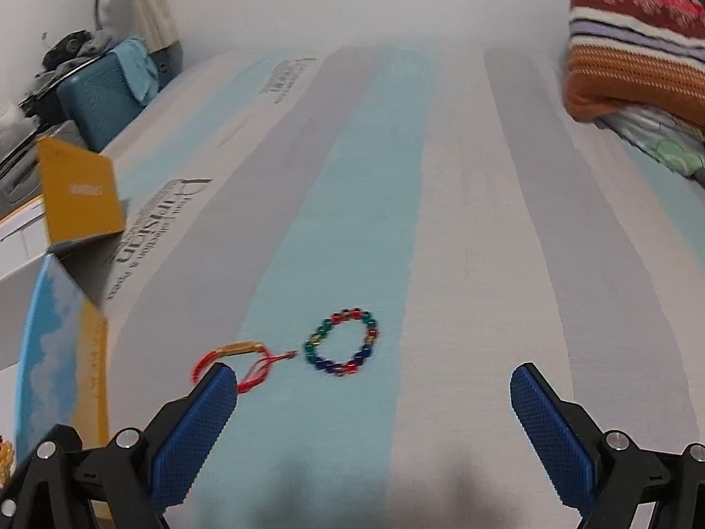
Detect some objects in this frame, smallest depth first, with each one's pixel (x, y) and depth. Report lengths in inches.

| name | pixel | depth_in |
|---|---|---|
| red string bracelet | [259, 370] | 10.5 |
| colorful beaded bracelet | [353, 366] | 10.6 |
| light blue towel | [141, 73] | 30.8 |

